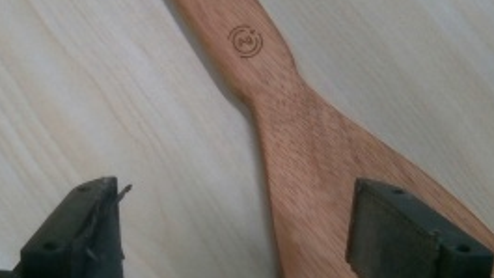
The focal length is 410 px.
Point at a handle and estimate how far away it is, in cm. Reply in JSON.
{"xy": [228, 21], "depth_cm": 14.0}
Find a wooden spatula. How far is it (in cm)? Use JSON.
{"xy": [321, 153], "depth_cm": 13.5}
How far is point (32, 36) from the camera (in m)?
0.144
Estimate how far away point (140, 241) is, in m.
0.137
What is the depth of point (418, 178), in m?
0.141
